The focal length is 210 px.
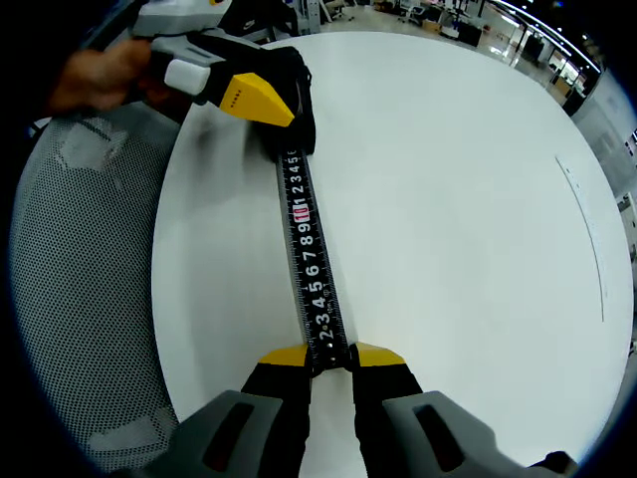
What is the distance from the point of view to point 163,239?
158mm

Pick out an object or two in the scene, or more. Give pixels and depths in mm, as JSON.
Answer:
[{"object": "blade", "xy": [310, 259], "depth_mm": 128}]

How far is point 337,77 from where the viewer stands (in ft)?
0.710

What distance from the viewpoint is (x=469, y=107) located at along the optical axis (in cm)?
19.5

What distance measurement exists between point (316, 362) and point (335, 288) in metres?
0.051

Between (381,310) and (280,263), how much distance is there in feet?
0.248

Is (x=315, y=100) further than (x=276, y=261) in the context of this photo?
Yes

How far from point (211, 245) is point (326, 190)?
0.102 m

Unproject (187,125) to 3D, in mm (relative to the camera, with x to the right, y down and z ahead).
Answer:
(-191, -166, 210)

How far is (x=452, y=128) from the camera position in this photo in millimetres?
178

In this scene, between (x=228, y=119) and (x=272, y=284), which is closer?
(x=272, y=284)

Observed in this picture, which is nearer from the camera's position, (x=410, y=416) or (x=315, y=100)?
(x=410, y=416)

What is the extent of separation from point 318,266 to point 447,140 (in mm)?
183

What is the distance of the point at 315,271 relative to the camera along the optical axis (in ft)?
0.413

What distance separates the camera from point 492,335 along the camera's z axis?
0.116 meters

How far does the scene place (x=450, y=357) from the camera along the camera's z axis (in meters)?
0.116

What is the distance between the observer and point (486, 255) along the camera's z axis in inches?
5.34

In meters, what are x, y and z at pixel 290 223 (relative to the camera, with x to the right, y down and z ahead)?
(-0.023, -0.014, 0.135)
